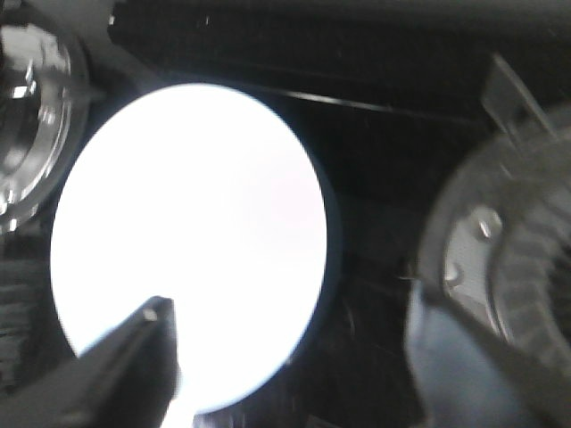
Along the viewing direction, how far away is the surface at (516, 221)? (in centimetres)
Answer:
Close to 19.5 centimetres.
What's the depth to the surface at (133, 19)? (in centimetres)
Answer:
I'd say 32.4 centimetres.
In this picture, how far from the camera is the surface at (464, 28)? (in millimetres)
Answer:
Looks like 250 millimetres.
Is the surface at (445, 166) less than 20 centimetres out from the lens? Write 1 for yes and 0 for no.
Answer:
0
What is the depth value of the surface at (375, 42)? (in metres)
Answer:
Approximately 0.265 metres.
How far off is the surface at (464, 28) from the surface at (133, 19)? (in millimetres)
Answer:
They're about 227 millimetres apart.
